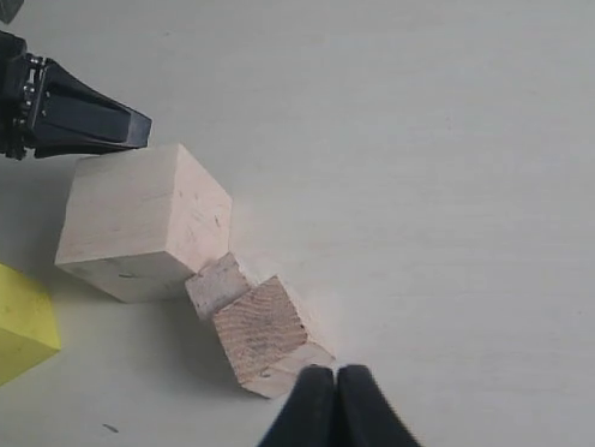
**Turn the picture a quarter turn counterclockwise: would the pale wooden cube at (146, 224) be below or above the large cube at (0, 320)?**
Above

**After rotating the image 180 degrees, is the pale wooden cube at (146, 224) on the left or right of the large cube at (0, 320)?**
Left

